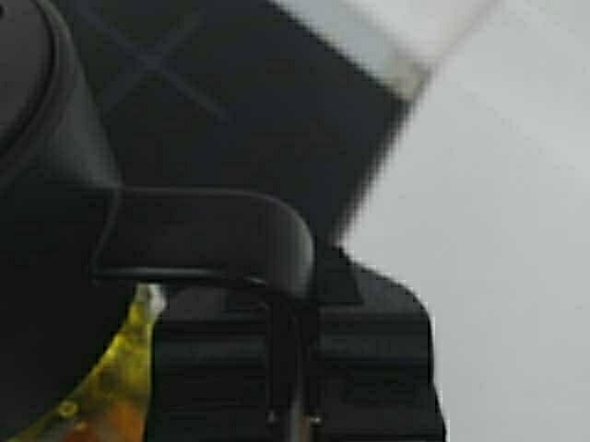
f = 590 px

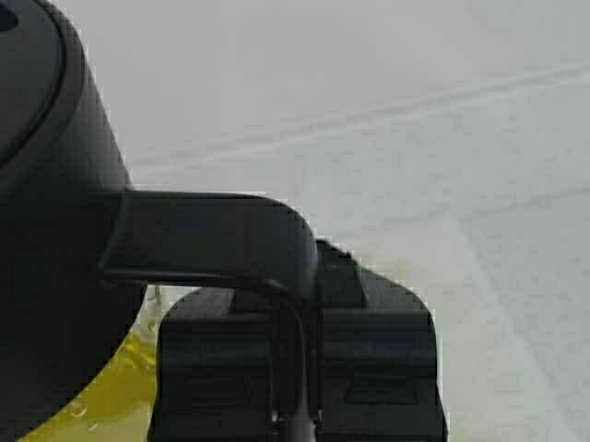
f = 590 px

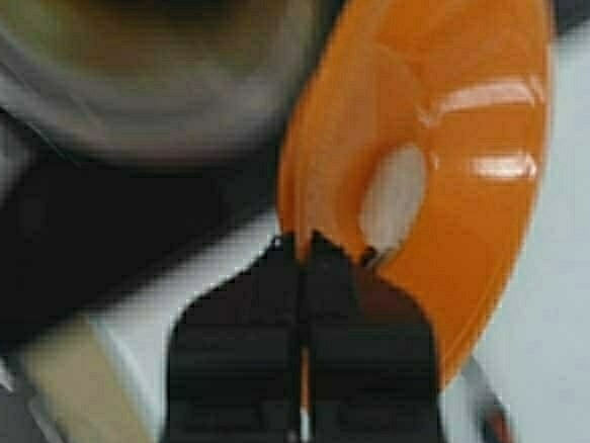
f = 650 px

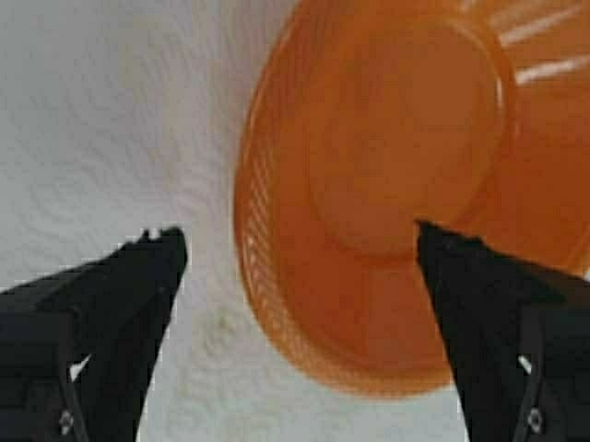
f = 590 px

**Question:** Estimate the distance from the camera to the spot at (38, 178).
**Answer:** 16.6 centimeters

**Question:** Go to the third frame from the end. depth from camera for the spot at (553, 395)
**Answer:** 29.3 centimeters

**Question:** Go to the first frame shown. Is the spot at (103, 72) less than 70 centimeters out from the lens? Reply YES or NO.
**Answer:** YES

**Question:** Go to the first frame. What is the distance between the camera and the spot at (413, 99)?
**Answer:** 50.9 centimeters

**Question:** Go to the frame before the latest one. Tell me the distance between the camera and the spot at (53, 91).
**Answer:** 26.3 centimeters

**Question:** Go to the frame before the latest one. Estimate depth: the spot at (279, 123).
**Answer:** 32.7 centimeters

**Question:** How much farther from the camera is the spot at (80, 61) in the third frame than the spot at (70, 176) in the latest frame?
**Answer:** 10.0 centimeters

